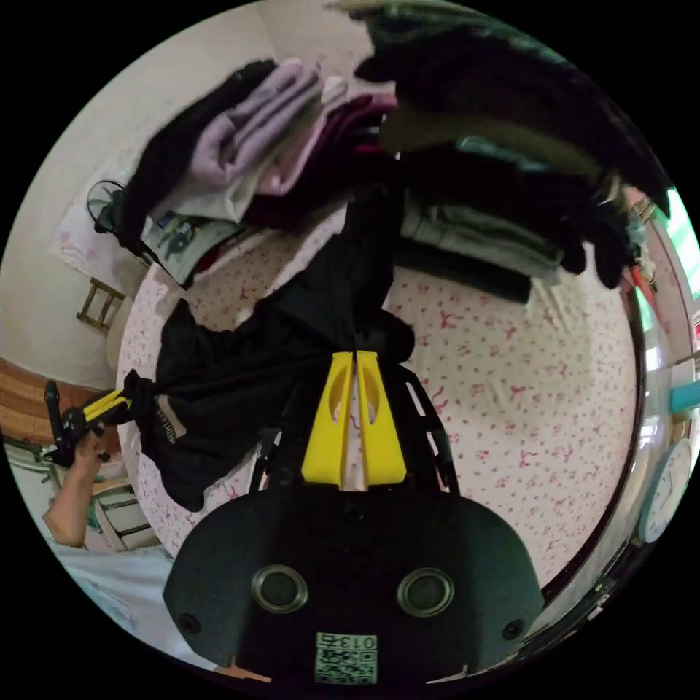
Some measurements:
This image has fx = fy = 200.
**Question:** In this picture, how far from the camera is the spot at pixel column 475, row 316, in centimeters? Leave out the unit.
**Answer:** 22.6

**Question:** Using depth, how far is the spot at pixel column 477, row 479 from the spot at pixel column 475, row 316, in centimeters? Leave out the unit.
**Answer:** 19.9

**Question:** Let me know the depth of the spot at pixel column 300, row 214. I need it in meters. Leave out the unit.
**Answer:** 0.277

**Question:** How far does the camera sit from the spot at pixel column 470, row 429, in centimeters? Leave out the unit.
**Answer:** 20.0

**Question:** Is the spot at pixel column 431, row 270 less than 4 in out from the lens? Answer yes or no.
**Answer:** No

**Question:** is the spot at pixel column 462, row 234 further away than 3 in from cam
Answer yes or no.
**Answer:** Yes

